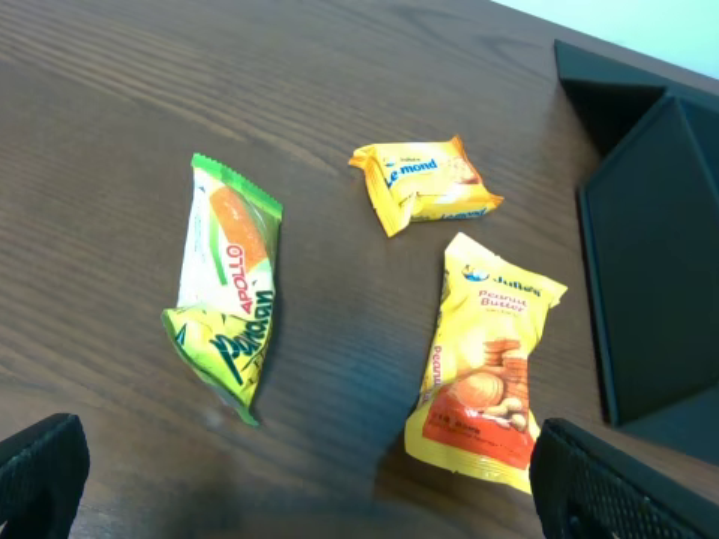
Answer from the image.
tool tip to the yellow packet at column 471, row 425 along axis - 0.079 metres
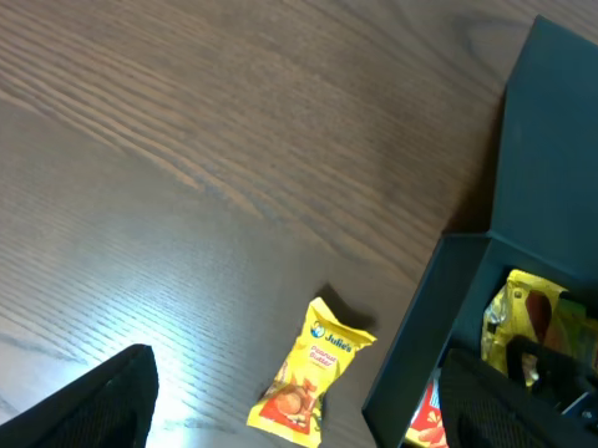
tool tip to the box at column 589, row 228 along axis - 0.219 metres
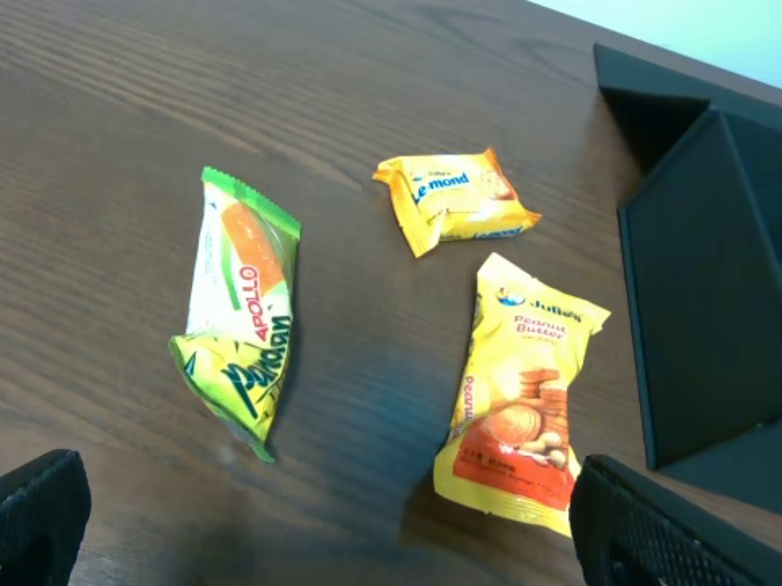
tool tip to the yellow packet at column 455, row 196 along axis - 0.207 metres
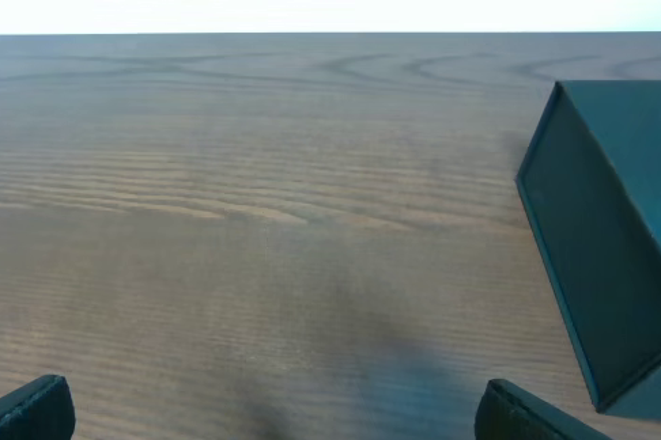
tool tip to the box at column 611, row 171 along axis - 0.141 metres
